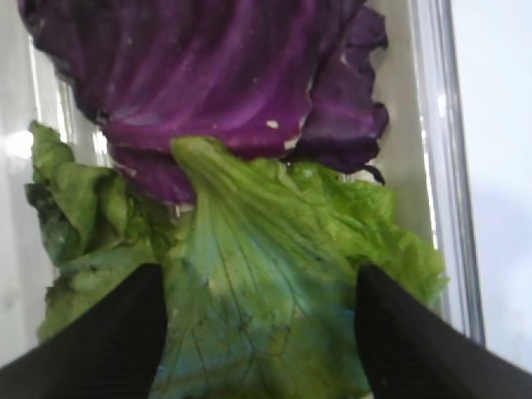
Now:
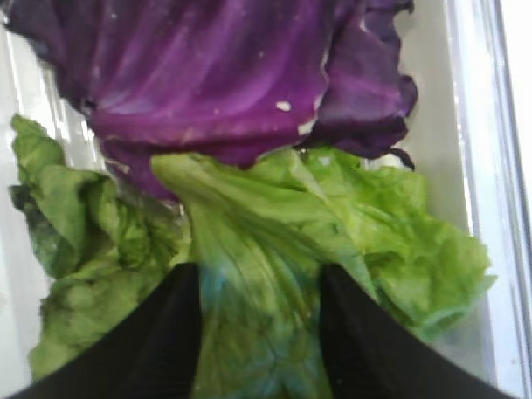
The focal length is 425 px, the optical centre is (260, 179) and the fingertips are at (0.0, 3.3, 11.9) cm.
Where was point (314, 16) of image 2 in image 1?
[302, 49]
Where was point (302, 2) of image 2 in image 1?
[292, 37]
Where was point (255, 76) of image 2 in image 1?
[249, 98]
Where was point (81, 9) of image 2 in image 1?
[101, 34]
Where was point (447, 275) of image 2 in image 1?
[410, 278]
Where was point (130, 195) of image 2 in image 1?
[136, 194]
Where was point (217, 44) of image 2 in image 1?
[218, 70]
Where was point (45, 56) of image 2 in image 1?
[67, 72]
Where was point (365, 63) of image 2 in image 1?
[344, 90]
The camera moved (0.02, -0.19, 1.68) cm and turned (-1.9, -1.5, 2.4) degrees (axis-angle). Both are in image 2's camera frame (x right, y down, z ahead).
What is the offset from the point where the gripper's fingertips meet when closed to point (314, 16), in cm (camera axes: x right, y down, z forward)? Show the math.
Same point in image 1: (302, 49)
Lens distortion: small
With the camera's turn undone = (302, 49) rotated by (1.9, 1.5, -2.4) degrees = (308, 31)
Shift in y = 31 − 16 = 15 px
Pixels from centre = 31 − 179 = -148 px
Depth = (focal length × move down − pixels from centre × move ahead) / shift = (425 × (-0.19) − (-148) × 1.68) / 15 = (-80.75 − (-248.64)) / 15 = 167.89 / 15 = 11.2 cm
Right of the camera = (x − centre x) × depth / focal length = (314 − 260) × 11.2 / 425 = 1.4 cm
Down from the camera = (y − centre y) × depth / focal length = (16 − 179) × 11.2 / 425 = -4.3 cm
Offset = (right, down, depth) − fingertips = (1.4, -4.3, 11.2) − (0.0, 3.3, 11.9) = (1.4, -7.6, -0.7) cm
Between the fingers? no
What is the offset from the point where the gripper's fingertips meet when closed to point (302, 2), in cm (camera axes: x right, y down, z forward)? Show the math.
Same point in image 1: (292, 37)
Lens distortion: small
With the camera's turn undone = (292, 37) rotated by (1.9, 1.5, -2.4) degrees = (297, 19)
Shift in y = 19 − 2 = 17 px
Pixels from centre = 19 − 179 = -160 px
Depth = (focal length × move down − pixels from centre × move ahead) / shift = (425 × (-0.19) − (-160) × 1.68) / 17 = (-80.75 − (-268.8)) / 17 = 188.05 / 17 = 11.1 cm
Right of the camera = (x − centre x) × depth / focal length = (302 − 260) × 11.1 / 425 = 1.1 cm
Down from the camera = (y − centre y) × depth / focal length = (2 − 179) × 11.1 / 425 = -4.6 cm
Offset = (right, down, depth) − fingertips = (1.1, -4.6, 11.1) − (0.0, 3.3, 11.9) = (1.1, -7.9, -0.8) cm
Between the fingers? no
